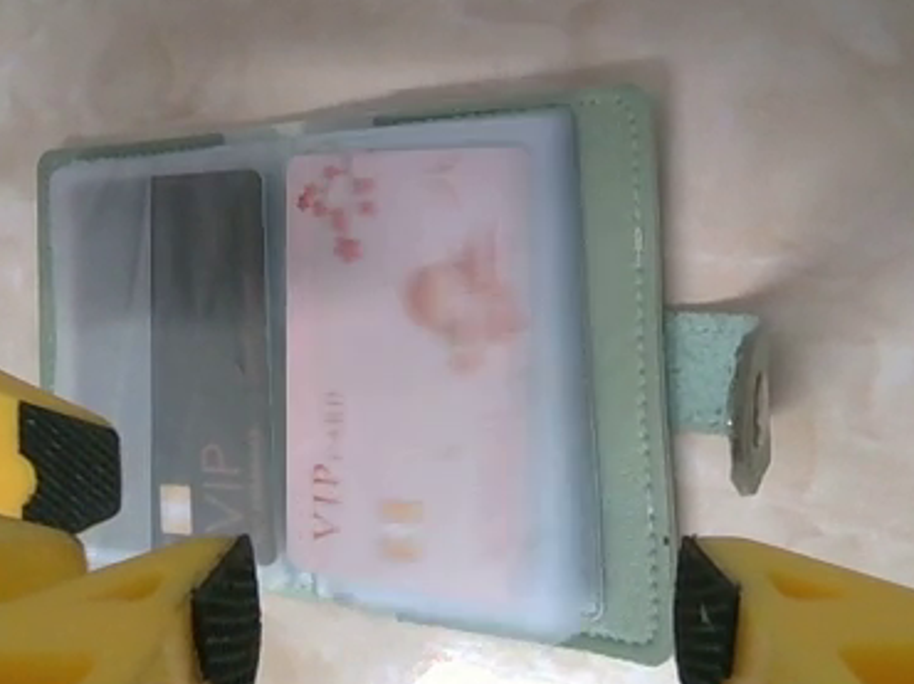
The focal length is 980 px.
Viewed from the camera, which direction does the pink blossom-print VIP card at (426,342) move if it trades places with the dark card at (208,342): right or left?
left

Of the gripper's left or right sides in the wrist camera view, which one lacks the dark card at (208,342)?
right

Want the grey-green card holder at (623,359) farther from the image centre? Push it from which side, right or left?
left

